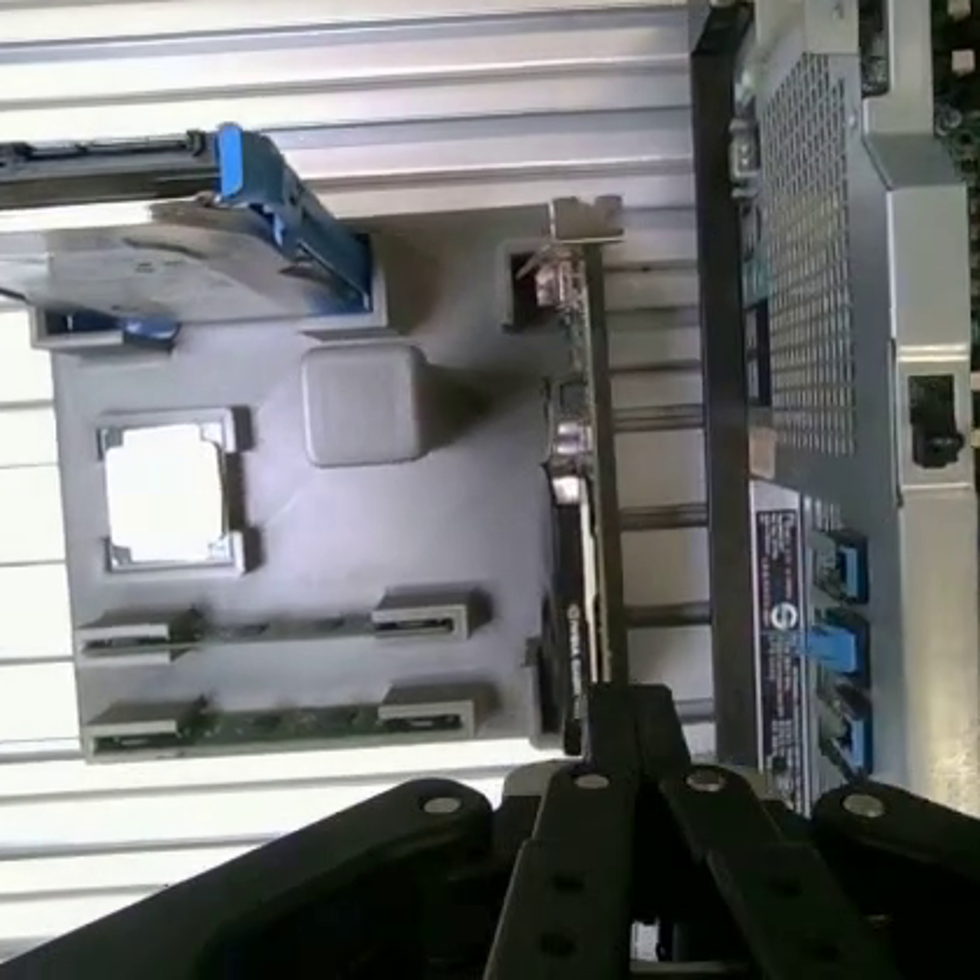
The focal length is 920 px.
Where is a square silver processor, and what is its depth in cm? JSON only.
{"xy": [169, 465], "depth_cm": 34.5}
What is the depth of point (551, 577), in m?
0.292
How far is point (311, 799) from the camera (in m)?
0.368
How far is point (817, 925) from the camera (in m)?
0.076
